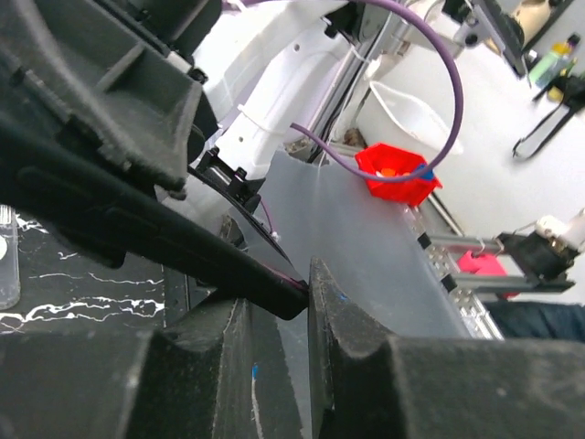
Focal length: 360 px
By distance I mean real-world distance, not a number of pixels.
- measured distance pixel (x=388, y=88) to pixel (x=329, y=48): 37.4 inches.
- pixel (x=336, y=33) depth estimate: 14.4 inches.
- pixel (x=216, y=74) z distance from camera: 10.6 inches.
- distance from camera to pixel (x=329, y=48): 14.9 inches.
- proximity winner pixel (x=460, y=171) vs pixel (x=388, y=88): Pixel (x=388, y=88).
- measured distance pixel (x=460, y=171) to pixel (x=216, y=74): 99.0 inches.
